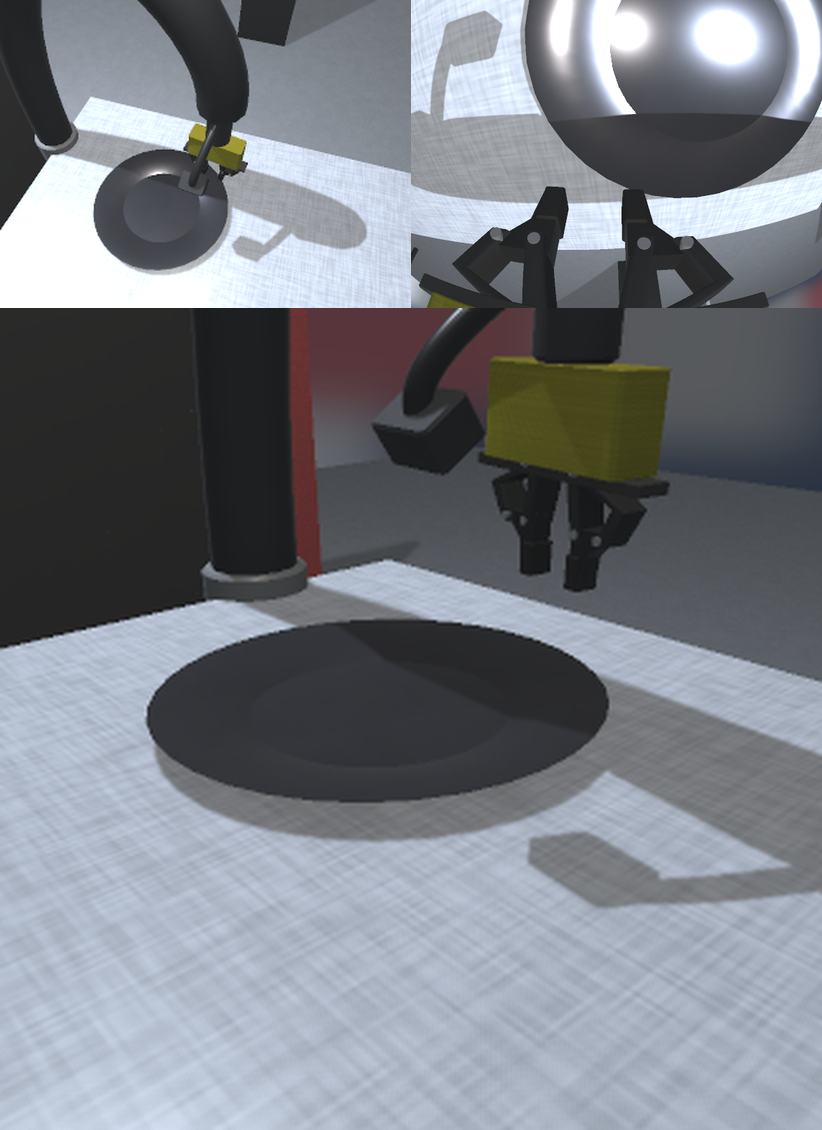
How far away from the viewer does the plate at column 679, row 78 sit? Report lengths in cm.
Roughly 14.8 cm from the viewpoint.
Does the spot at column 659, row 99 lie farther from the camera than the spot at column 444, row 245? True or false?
False
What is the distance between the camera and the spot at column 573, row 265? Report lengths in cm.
160.1 cm from the camera.
